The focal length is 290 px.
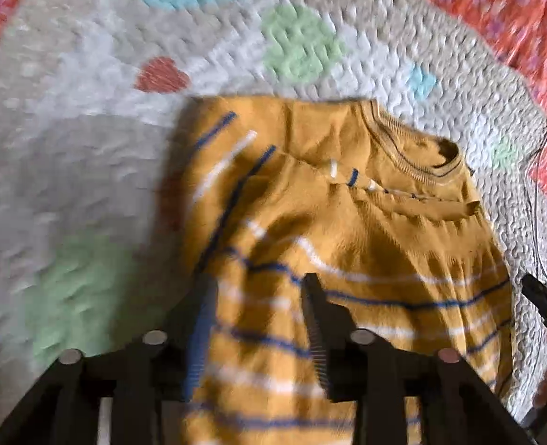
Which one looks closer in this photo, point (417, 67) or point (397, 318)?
point (397, 318)

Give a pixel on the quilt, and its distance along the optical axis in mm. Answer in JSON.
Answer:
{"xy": [81, 152], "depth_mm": 168}

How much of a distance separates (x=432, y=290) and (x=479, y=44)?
1.100 feet

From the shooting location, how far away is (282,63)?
0.827 ft

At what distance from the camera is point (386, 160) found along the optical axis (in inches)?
10.66

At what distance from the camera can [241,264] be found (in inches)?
6.04

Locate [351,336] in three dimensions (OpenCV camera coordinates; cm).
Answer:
(2.3, 3.4, 8.0)

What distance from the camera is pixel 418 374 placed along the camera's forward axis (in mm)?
68

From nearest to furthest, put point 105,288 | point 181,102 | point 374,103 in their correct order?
point 105,288 < point 181,102 < point 374,103

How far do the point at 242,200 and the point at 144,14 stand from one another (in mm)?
199

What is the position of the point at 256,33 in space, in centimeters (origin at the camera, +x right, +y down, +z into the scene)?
(-1.4, -17.9, 23.5)

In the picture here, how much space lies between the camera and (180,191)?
18.8 centimetres

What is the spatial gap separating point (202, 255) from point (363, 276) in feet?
0.346

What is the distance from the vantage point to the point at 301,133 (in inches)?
9.68

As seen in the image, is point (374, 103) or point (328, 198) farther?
point (374, 103)

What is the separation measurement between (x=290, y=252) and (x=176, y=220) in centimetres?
7.5

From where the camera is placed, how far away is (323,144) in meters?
0.249

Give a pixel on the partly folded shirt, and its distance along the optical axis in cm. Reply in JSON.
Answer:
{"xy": [333, 247], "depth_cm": 18.7}

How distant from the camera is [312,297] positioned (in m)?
0.103
